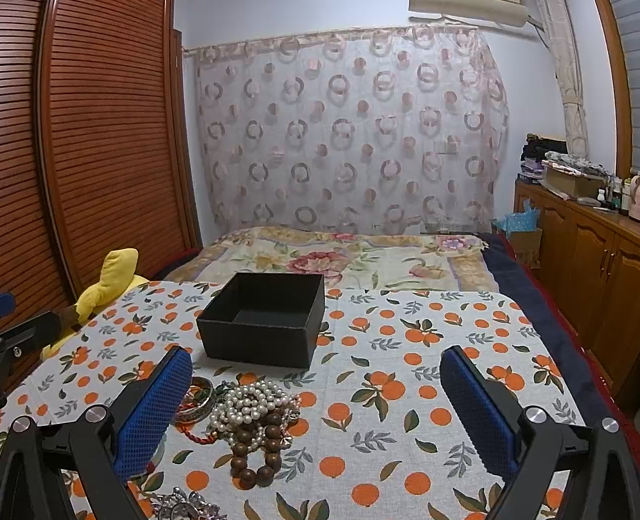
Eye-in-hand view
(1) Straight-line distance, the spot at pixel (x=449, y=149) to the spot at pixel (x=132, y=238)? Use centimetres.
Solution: 199.4 cm
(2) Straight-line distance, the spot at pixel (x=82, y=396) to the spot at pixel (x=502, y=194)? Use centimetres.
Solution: 247.6 cm
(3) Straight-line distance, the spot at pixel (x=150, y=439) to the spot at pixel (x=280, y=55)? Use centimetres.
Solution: 237.6 cm
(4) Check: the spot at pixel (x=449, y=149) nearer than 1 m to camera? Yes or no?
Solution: No
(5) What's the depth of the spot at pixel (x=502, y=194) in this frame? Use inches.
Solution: 77.8 in
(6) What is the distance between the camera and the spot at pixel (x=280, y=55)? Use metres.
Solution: 1.864 m
